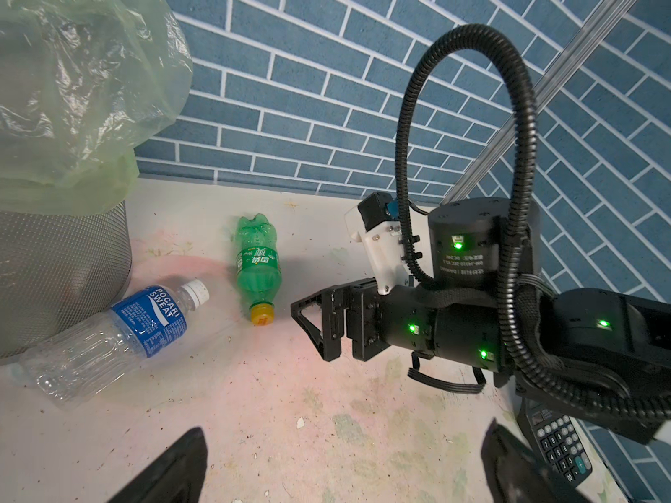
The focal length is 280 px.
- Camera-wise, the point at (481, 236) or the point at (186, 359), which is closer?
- the point at (481, 236)
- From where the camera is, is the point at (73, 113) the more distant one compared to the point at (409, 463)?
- no
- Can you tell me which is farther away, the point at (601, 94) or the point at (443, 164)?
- the point at (443, 164)
